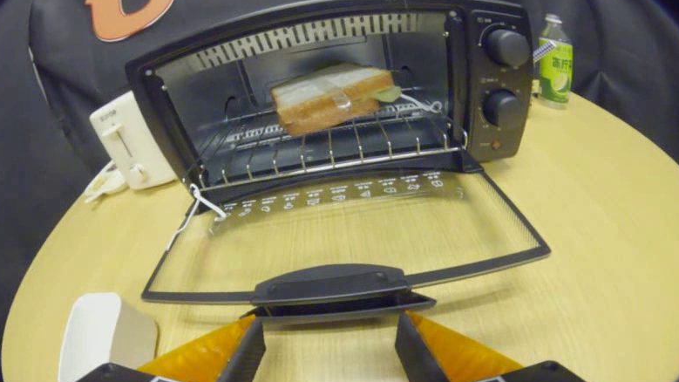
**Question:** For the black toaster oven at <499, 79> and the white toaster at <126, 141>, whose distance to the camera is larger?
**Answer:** the white toaster

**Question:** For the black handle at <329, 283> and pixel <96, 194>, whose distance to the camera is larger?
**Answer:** pixel <96, 194>

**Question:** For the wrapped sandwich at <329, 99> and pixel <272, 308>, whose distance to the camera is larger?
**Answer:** the wrapped sandwich at <329, 99>

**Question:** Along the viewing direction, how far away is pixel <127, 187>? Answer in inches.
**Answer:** 15.6 inches

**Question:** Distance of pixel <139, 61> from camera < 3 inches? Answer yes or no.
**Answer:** no

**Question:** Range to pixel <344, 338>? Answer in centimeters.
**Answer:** 15.0 centimeters

